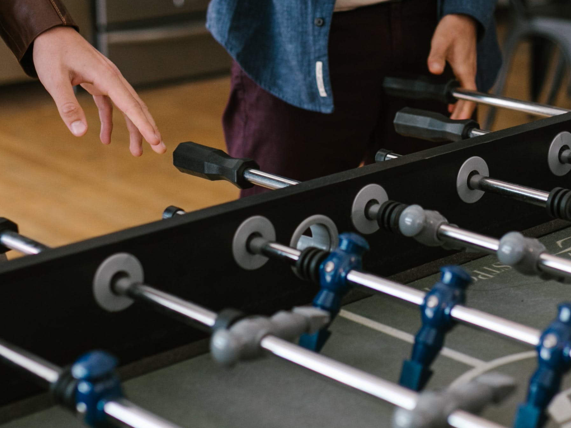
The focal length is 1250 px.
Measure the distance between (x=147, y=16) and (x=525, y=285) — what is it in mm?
3589

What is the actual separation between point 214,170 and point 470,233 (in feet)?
0.86

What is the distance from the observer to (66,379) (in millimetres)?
767

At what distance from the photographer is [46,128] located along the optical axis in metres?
4.08

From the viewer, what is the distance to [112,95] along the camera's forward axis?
4.16 feet

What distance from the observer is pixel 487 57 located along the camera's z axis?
1859 millimetres

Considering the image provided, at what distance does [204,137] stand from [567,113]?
2.77 metres

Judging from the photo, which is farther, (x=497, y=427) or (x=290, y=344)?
(x=290, y=344)

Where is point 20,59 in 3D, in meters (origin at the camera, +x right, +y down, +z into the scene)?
(-0.30, -0.18, 1.42)

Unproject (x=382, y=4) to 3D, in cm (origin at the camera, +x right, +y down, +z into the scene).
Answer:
(14, -30, 176)

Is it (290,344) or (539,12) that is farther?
(539,12)

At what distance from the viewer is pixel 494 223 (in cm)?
121

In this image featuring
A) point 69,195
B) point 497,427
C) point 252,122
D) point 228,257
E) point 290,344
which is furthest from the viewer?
point 69,195

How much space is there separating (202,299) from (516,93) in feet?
12.4

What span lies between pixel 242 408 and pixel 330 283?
0.12 m

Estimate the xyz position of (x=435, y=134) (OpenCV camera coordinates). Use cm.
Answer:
(16, -8, 129)

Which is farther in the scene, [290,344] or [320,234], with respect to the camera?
[320,234]

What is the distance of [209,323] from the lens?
0.86 meters

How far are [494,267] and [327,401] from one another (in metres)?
0.32

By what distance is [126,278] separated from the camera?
0.92 metres

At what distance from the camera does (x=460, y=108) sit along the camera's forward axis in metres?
1.62

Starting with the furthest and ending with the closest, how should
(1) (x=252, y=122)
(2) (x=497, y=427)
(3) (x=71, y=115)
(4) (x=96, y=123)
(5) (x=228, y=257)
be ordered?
(4) (x=96, y=123) > (1) (x=252, y=122) > (3) (x=71, y=115) > (5) (x=228, y=257) > (2) (x=497, y=427)

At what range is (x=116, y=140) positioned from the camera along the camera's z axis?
395 cm
